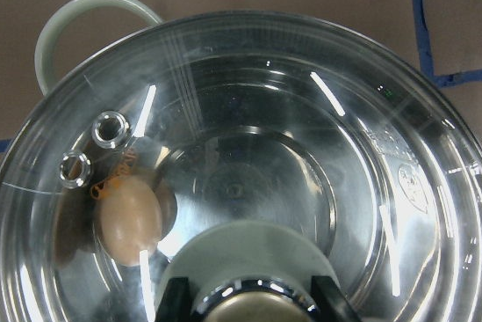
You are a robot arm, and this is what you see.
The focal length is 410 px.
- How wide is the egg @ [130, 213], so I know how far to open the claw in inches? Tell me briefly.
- Something like 1.7 inches.
